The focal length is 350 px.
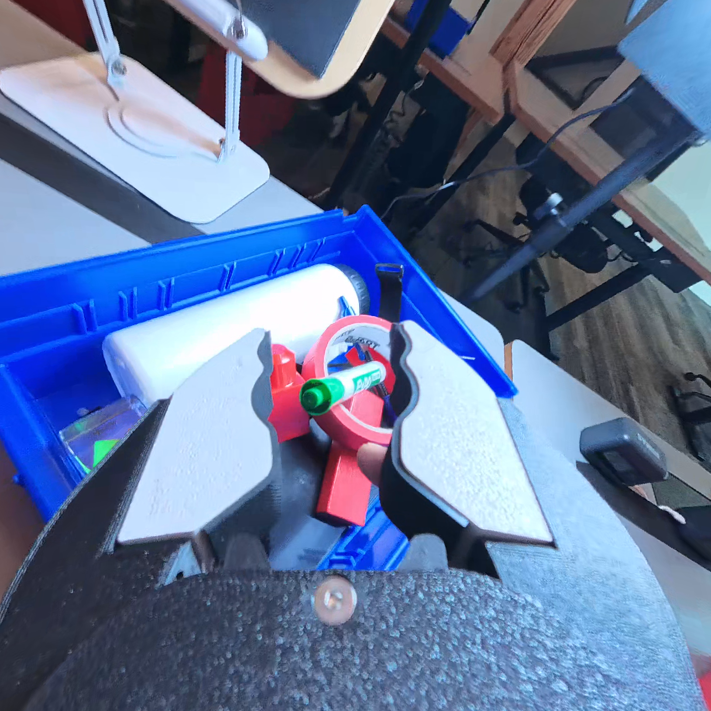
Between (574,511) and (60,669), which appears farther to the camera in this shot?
(574,511)

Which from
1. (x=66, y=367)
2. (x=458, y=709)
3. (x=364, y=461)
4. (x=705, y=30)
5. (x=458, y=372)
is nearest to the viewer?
(x=458, y=709)

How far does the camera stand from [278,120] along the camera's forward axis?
167.4 cm

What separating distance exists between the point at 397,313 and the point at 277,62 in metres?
0.22

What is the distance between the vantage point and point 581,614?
0.05 metres

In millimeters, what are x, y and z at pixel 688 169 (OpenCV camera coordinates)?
(3294, -1854, 3701)

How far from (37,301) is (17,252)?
0.14 m

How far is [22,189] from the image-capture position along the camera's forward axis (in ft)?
0.89

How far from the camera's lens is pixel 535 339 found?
6.834ft

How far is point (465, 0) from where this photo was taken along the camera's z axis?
278.6 centimetres

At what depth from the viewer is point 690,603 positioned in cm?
44.7

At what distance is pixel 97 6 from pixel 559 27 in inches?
156.68

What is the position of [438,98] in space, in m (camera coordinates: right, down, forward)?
(0.297, -0.936, 1.297)

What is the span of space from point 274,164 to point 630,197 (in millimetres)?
1457

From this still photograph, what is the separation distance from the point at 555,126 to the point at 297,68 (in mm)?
1465

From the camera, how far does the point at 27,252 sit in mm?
251

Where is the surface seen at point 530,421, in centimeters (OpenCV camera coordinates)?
(22.0, 8.4, 45.9)

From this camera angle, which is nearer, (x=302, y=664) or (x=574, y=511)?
(x=302, y=664)

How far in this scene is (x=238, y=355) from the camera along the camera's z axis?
10.6 cm

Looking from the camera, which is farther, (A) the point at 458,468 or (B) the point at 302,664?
(A) the point at 458,468

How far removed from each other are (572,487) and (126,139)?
0.46 m

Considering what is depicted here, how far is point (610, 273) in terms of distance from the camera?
3.31 metres

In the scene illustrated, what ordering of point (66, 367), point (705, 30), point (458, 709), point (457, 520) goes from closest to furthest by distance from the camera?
point (458, 709)
point (457, 520)
point (66, 367)
point (705, 30)
